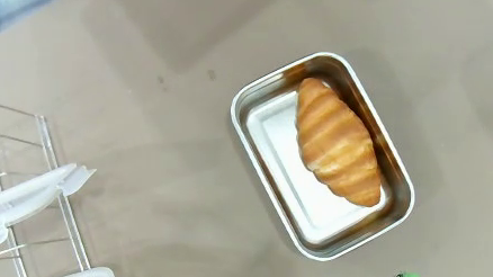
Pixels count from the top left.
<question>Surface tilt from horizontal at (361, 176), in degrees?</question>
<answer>23</answer>
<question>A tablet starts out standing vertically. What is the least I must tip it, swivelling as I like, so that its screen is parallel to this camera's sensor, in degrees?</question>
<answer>81</answer>
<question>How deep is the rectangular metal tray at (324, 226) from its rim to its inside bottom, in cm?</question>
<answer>5</answer>
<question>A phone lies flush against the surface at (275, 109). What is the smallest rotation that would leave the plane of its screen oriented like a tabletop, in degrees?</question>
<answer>4</answer>
